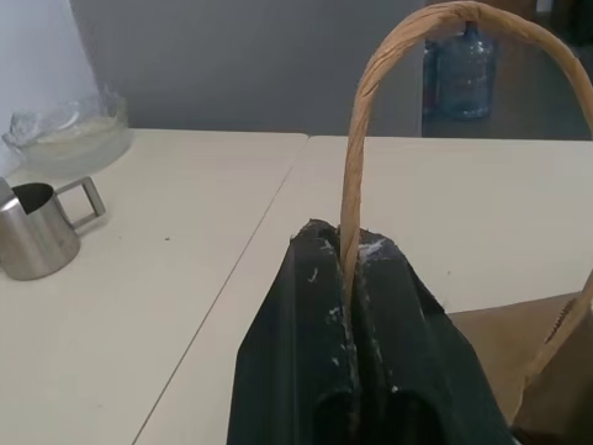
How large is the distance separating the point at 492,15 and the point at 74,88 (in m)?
0.815

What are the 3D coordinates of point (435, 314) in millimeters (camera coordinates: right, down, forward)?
(20, 13, 70)

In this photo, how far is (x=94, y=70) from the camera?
0.799m

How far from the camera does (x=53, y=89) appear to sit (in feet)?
2.414

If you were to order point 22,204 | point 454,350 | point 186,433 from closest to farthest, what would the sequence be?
point 454,350
point 186,433
point 22,204

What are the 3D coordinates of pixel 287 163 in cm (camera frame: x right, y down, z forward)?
(-1.1, -7.4, 60.4)

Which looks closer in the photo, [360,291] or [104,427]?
[360,291]

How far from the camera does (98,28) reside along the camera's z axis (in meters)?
0.756

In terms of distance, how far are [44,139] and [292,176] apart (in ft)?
1.219

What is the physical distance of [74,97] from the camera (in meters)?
0.774

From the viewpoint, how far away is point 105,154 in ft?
2.180

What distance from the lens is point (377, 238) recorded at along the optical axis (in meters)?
0.082

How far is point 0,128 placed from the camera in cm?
65.8

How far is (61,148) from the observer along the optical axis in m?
0.618

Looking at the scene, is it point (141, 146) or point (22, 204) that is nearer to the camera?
point (22, 204)

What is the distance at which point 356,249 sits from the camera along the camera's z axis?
0.078 m

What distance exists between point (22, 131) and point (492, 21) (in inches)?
28.69

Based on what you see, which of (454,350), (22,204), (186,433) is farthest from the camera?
(22,204)

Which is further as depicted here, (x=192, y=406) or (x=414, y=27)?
(x=192, y=406)

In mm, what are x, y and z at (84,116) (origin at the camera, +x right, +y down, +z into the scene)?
(-321, -161, 723)

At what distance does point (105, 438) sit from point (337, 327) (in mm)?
319

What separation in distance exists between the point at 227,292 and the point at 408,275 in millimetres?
364
